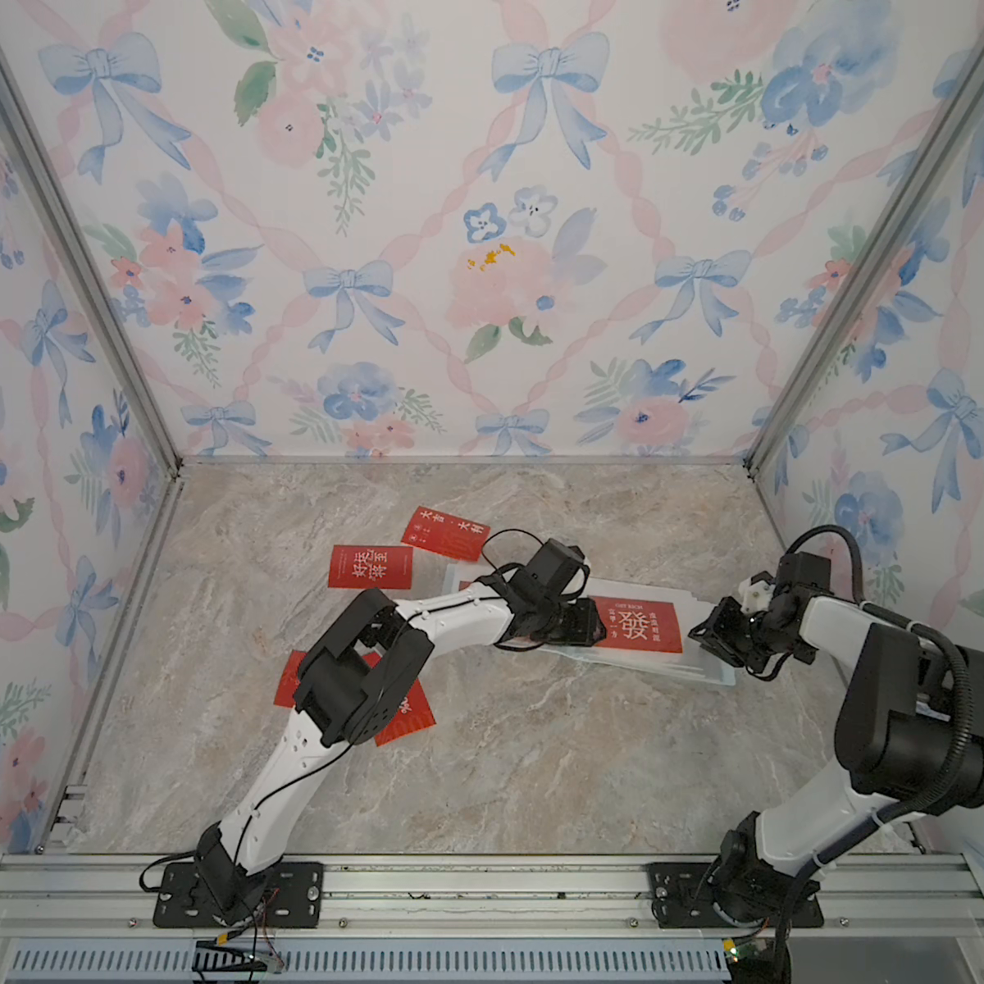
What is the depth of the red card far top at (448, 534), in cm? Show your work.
Actual size ≈ 14.2 cm
Opposite edges: (410, 523), (485, 545)
Size in the image = √((485 − 410)² + (545 − 523)²) = 78 px
Focal length ≈ 610 px
Distance = focal length × actual size ÷ size in the image = 610 × 14.2 ÷ 78 = 111.1 cm
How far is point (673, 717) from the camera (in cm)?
90.5
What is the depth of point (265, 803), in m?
0.623
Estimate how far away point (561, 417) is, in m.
1.197
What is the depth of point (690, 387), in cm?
113.6
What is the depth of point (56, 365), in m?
0.903
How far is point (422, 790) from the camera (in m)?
0.841
